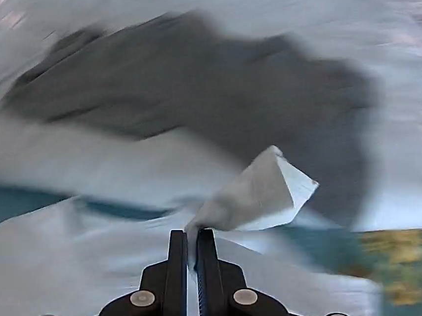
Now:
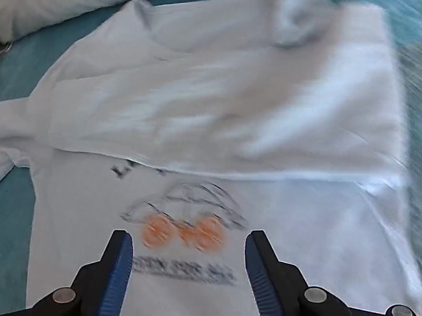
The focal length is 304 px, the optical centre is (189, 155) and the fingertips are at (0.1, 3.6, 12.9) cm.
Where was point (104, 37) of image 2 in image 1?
[38, 226]
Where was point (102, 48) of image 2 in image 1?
[35, 236]
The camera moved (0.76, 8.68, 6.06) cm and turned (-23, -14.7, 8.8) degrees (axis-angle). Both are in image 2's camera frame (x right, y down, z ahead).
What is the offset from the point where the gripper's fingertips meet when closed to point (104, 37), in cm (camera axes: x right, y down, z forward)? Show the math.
Match in image 1: (38, 226)
Lens distortion: too large to triangulate
Depth ≈ 27.7 cm
Right of the camera ≈ -8.4 cm
Down from the camera ≈ -11.8 cm
From the fingertips = (right, down, depth) - fingertips = (-8.4, -11.8, 27.7) - (0.1, 3.6, 12.9) = (-8.5, -15.4, 14.8) cm
Would the fingertips close on that exact spot? no
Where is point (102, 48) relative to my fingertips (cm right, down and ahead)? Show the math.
Match in image 1: (35, 236)
Lens distortion: too large to triangulate
Depth ≈ 27.8 cm
Right of the camera ≈ -8.6 cm
Down from the camera ≈ -10.6 cm
From the fingertips = (right, down, depth) - fingertips = (-8.6, -10.6, 27.8) - (0.1, 3.6, 12.9) = (-8.7, -14.2, 14.9) cm
Would the fingertips close on that exact spot? no
